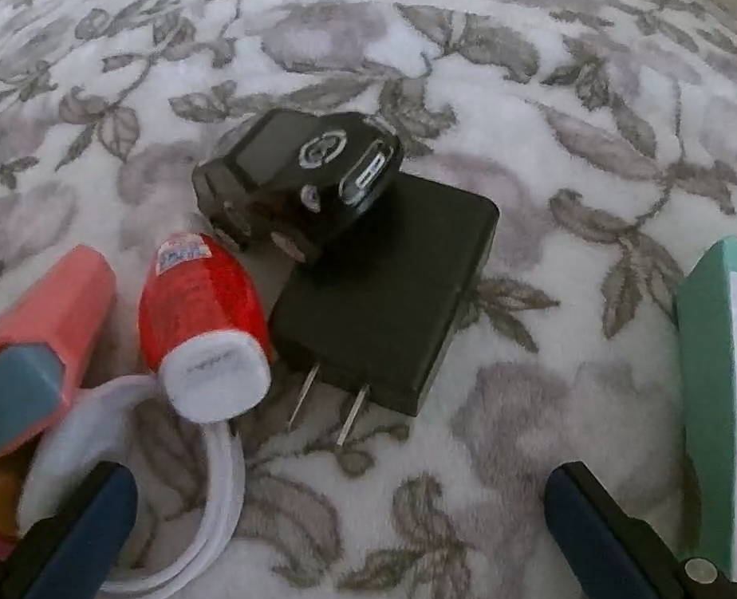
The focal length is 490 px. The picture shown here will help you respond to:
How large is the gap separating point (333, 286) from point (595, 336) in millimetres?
76

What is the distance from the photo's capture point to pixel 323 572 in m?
0.102

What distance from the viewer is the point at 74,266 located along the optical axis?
0.117 meters

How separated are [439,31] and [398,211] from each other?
0.121 metres

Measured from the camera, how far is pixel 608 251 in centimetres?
14.2

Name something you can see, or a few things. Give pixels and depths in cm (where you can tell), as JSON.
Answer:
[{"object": "floral blanket", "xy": [487, 96], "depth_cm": 17.5}, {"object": "white cable", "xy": [223, 500]}, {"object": "black toy car", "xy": [300, 180], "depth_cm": 9.9}, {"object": "black plug adapter", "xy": [392, 288], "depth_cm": 10.8}, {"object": "teal-rimmed white box", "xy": [703, 320], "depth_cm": 11.0}]

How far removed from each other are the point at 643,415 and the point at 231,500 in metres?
0.109

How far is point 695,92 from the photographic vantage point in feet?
0.560

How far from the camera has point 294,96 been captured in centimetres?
18.0

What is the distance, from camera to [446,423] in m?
0.119

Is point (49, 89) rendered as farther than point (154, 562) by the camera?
Yes

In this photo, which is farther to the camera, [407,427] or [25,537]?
[407,427]

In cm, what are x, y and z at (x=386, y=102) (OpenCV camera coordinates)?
(0.8, -7.4, 17.5)

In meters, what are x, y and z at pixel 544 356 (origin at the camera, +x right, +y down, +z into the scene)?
(0.048, 0.015, 0.127)

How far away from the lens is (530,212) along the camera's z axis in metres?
0.150

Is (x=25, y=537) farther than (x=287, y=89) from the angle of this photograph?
No

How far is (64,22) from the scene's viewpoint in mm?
253

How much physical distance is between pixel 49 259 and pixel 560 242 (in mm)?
174
